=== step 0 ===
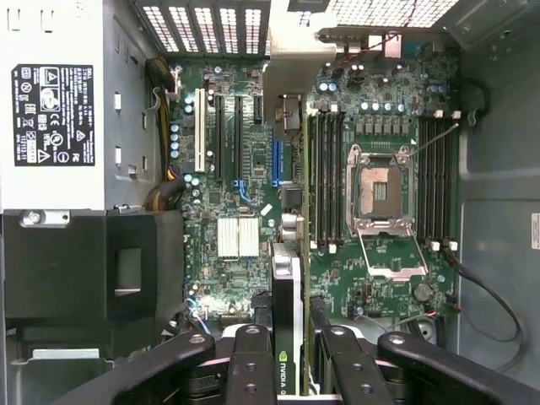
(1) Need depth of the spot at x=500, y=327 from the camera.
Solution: 12.3 inches
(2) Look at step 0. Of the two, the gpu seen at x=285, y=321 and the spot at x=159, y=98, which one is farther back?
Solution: the spot at x=159, y=98
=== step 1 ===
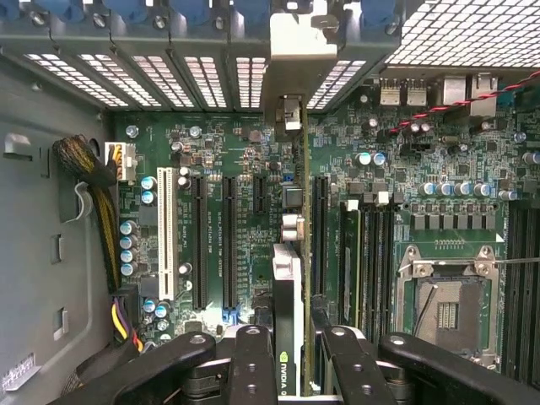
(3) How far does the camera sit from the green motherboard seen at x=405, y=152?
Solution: 8.9 inches
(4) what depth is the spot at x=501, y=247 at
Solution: 9.5 inches
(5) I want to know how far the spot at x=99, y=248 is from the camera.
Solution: 8.3 inches
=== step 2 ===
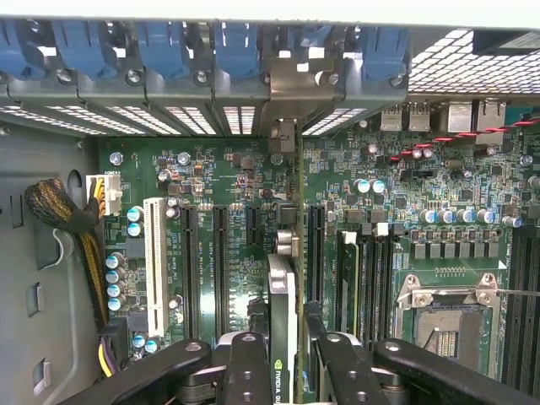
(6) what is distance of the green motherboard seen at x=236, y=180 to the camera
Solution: 8.4 inches
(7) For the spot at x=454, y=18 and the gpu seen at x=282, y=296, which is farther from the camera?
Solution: the gpu seen at x=282, y=296
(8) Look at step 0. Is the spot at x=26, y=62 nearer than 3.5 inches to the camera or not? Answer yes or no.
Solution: no
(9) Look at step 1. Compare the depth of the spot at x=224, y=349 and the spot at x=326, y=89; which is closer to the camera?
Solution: the spot at x=224, y=349
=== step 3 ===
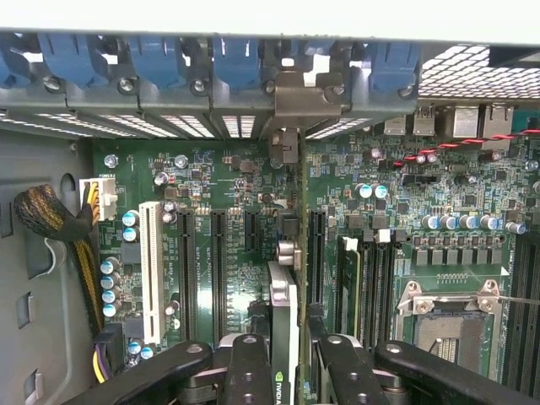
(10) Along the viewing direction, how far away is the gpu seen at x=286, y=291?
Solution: 5.4 inches
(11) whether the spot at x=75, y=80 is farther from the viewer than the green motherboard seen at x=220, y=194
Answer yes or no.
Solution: no
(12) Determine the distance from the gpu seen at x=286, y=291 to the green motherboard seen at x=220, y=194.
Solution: 3.6 inches
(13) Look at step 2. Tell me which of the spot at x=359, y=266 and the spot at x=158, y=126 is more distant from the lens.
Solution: the spot at x=359, y=266
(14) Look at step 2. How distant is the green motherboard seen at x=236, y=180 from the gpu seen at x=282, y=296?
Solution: 3.6 inches
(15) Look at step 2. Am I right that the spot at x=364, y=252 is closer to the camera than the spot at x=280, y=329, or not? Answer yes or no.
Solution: no
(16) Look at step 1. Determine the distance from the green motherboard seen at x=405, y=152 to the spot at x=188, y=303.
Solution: 7.2 inches
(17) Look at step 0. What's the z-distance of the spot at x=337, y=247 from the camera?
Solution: 14.2 inches
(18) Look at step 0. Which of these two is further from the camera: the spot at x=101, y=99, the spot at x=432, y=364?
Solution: the spot at x=101, y=99
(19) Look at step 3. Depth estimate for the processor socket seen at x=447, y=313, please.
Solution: 8.9 inches
